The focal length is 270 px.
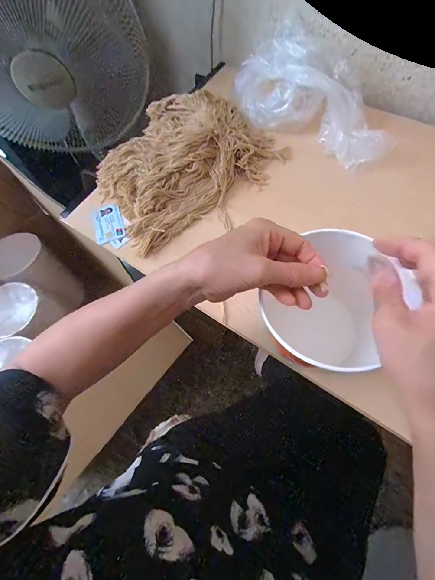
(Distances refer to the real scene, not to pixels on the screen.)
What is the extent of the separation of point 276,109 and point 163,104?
23.9cm

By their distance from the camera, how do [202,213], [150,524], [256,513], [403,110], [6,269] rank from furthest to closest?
[6,269]
[403,110]
[202,213]
[256,513]
[150,524]

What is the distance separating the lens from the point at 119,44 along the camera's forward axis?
2.183 feet

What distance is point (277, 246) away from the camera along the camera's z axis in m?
0.258

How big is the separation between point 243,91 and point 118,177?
1.069ft

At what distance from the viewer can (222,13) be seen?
642 mm

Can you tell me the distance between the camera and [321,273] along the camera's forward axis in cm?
24.7

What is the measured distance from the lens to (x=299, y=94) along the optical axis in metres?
0.527

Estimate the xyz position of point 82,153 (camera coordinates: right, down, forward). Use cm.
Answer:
(-41.3, -41.9, 82.3)

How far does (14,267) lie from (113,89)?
2.092 feet

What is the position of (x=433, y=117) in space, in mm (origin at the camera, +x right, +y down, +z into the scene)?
(461, -369, 574)

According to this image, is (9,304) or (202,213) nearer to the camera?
(202,213)

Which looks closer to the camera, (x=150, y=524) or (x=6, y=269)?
(x=150, y=524)

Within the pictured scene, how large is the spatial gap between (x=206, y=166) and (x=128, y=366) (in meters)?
0.508

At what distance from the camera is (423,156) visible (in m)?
0.491

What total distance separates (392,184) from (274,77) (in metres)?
0.315

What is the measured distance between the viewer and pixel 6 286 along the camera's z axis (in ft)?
2.661

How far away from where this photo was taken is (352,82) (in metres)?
0.527

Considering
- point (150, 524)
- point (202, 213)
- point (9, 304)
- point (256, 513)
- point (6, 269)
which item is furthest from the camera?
point (6, 269)

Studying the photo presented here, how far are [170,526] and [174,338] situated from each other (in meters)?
0.481

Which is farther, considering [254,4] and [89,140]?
[89,140]

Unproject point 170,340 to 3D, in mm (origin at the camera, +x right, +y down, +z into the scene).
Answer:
(-125, 136, 722)

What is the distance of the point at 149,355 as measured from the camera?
2.311 feet
